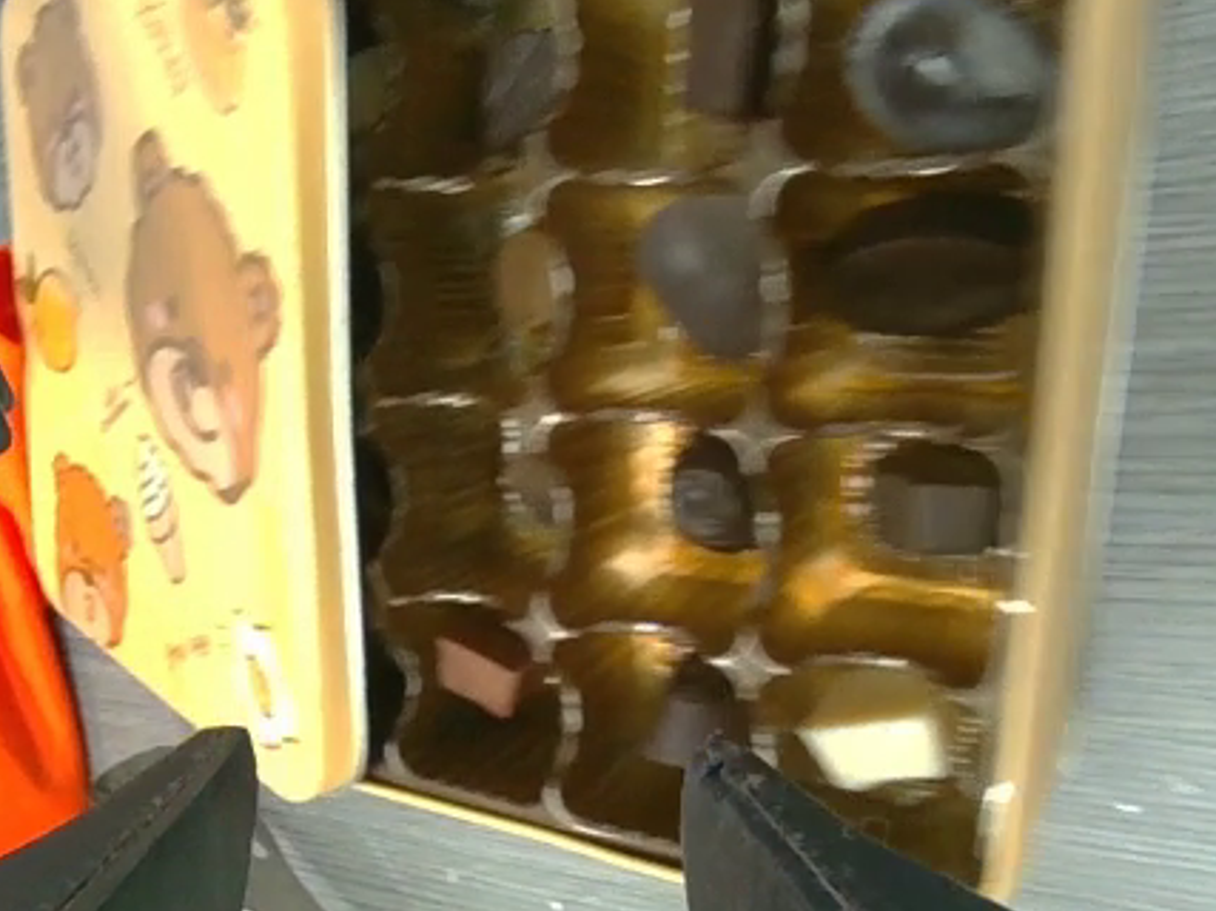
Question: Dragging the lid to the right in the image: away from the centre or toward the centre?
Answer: toward the centre

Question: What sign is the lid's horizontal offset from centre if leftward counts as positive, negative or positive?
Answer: positive

